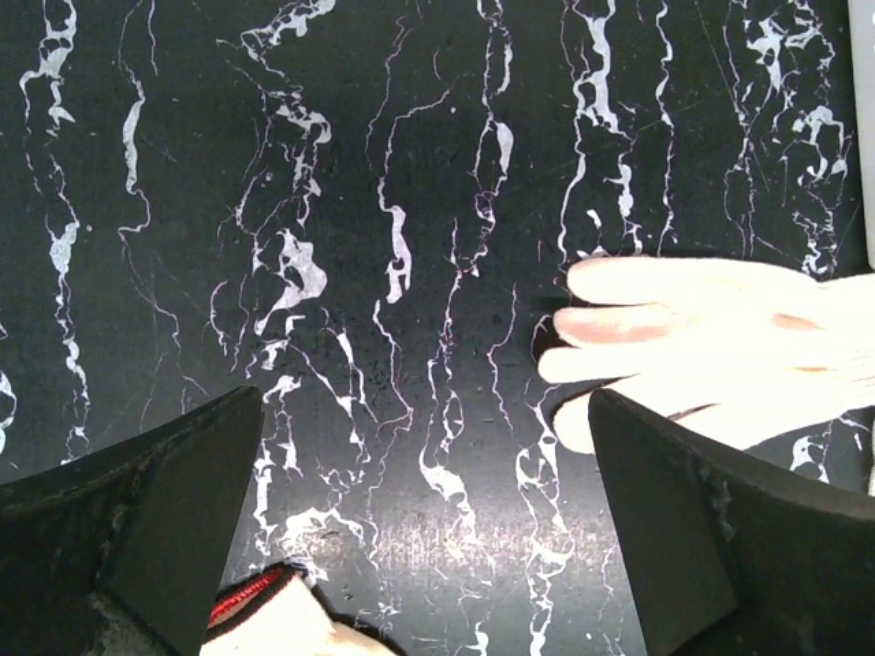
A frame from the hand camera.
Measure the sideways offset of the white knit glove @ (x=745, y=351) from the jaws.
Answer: right 17.3 cm
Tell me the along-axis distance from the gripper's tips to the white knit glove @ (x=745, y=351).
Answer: roughly 9.8 cm
